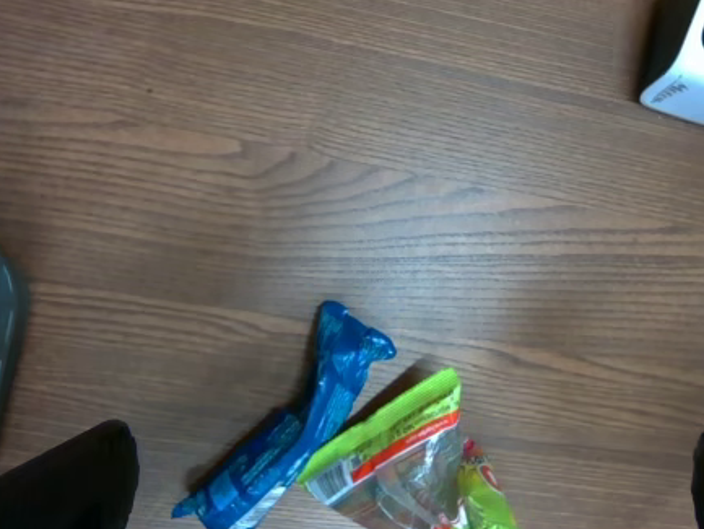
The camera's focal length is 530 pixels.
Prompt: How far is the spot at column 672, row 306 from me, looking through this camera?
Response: about 41.9 centimeters

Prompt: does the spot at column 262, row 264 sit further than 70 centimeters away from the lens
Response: no

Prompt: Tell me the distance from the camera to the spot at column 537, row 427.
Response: about 40.8 centimeters

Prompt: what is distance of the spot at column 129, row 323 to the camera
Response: about 39.0 centimeters

